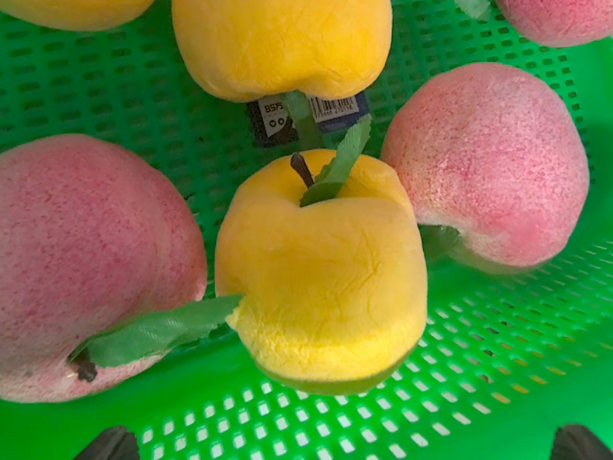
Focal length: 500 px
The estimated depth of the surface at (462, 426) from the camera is 15.3 centimetres.
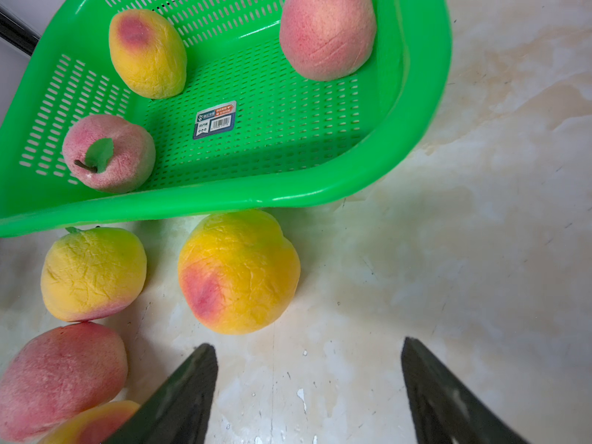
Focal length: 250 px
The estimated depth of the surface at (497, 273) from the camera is 14.5 centimetres.
